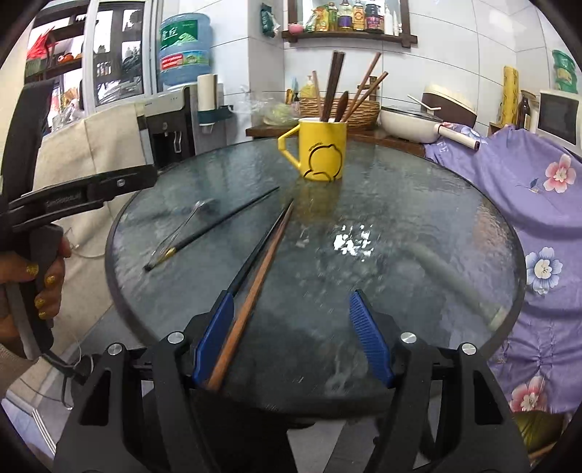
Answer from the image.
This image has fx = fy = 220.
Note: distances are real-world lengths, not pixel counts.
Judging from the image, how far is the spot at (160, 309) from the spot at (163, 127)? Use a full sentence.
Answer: The actual distance between the spot at (160, 309) and the spot at (163, 127) is close to 41 in.
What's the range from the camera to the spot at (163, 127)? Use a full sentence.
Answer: Along the camera's viewing axis, the spot at (163, 127) is 34 in out.
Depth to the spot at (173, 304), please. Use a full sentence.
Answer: The z-distance from the camera to the spot at (173, 304) is 7 in.
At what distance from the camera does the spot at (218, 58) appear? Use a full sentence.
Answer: Measured from the camera, the spot at (218, 58) is 33 in away.
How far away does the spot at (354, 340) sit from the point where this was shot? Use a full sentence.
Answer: The estimated depth of the spot at (354, 340) from the camera is 6 in.
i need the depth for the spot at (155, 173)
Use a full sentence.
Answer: The spot at (155, 173) lies at roughly 6 in from the camera.
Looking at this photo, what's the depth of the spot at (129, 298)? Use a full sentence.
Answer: The spot at (129, 298) lies at roughly 7 in from the camera.
